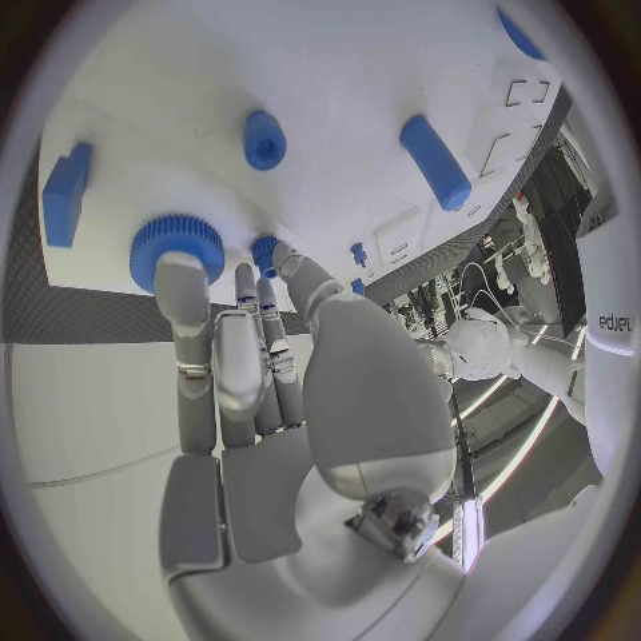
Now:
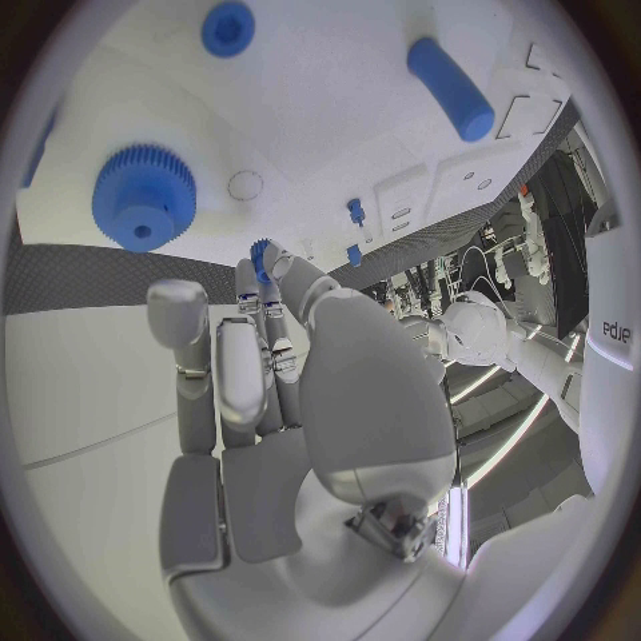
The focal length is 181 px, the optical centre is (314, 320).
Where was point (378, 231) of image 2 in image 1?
[379, 266]
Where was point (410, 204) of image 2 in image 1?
[407, 240]
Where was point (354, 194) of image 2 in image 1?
[356, 240]
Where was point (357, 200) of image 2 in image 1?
[359, 245]
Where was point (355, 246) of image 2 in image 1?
[359, 279]
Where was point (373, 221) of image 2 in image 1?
[374, 259]
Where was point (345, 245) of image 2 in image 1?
[349, 280]
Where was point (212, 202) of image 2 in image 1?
[236, 258]
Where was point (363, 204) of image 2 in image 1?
[365, 247]
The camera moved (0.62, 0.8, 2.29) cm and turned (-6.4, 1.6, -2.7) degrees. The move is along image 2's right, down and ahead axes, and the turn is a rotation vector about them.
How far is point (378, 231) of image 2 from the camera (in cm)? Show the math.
In image 1: (379, 266)
Lens distortion: too large to triangulate
Depth by eye ≈ 23.6 cm
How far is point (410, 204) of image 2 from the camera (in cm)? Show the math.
In image 1: (407, 240)
Lens distortion: too large to triangulate
Depth by eye ≈ 17.6 cm
